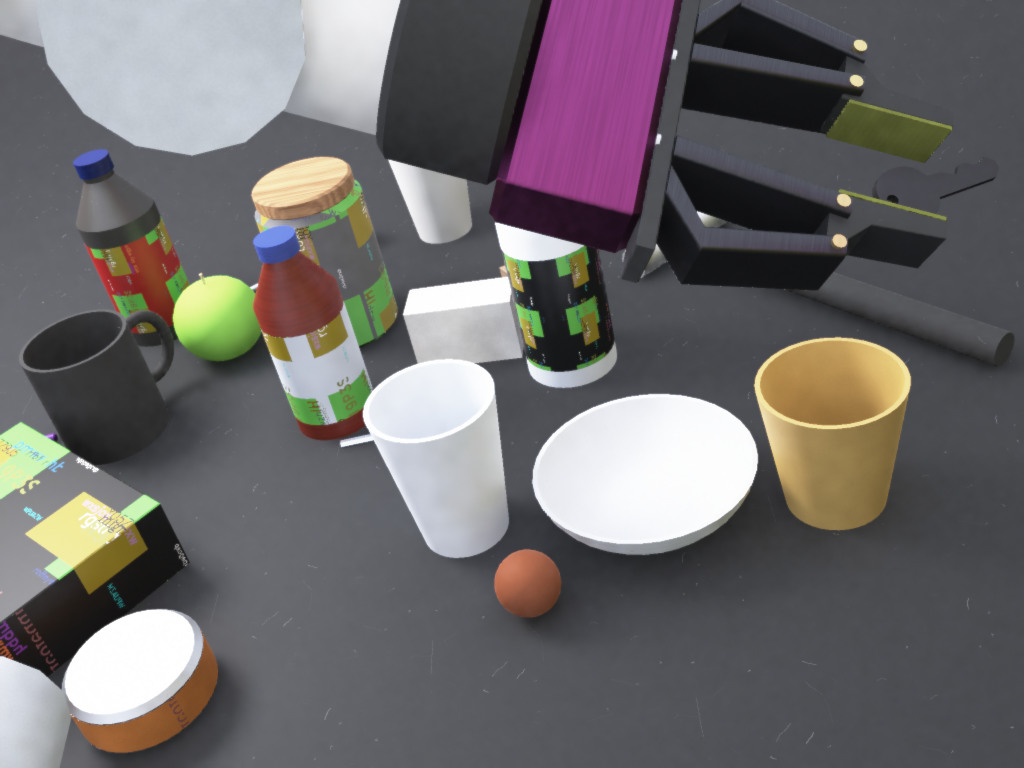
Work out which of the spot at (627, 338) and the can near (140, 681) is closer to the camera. The can near (140, 681).
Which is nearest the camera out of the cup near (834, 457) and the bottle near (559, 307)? The cup.
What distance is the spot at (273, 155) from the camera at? 52.9 in.
